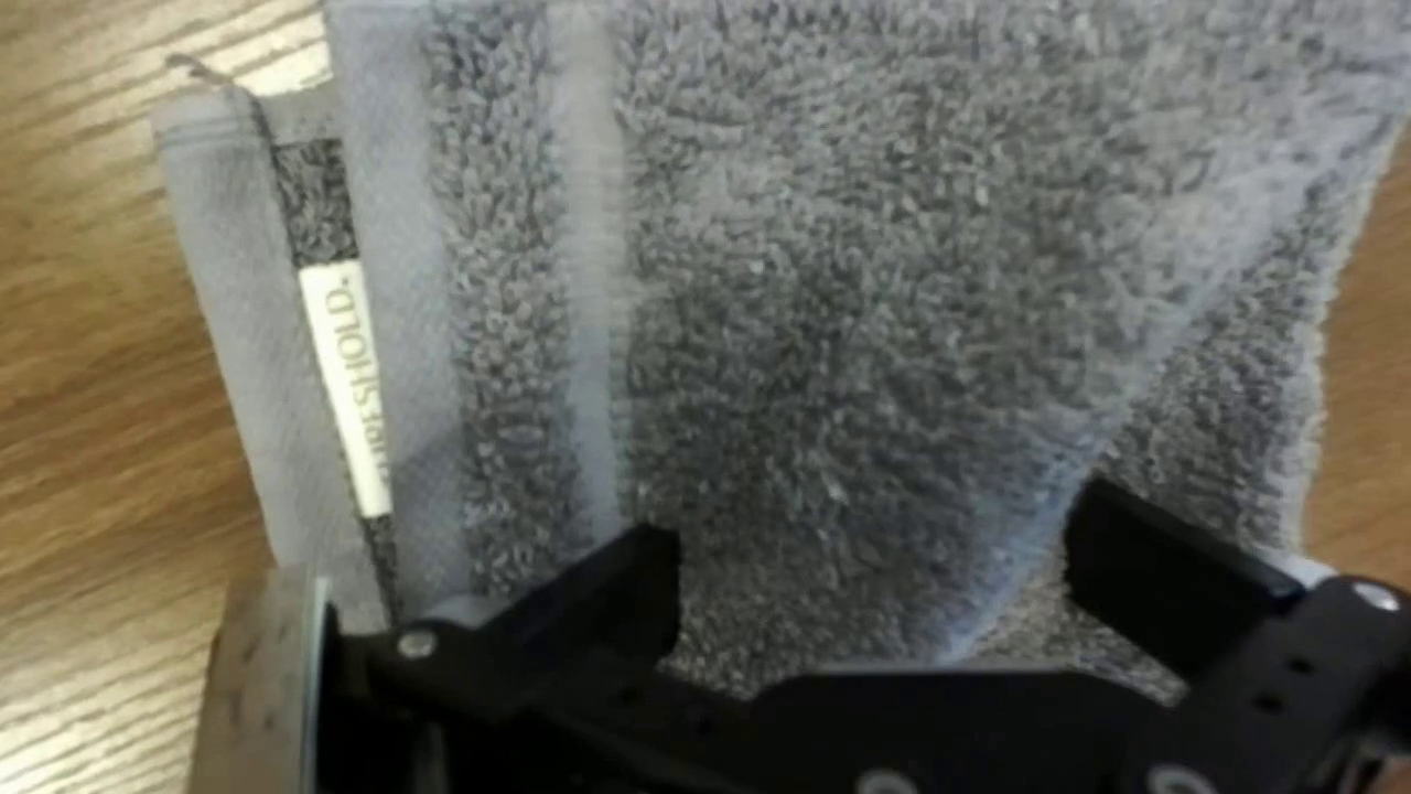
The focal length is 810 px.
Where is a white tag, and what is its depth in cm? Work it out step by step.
Location: (335, 290)
Opposite edges: (328, 264), (380, 515)
Size in pixels = √((380 - 328)² + (515 - 264)²) = 256 px
Real size ≈ 4.0 cm
Depth = focal length · real size / size in pixels = 810 · 4.0 / 256 = 12.7 cm
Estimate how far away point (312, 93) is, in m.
0.12
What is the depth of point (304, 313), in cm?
12.3
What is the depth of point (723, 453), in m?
0.13
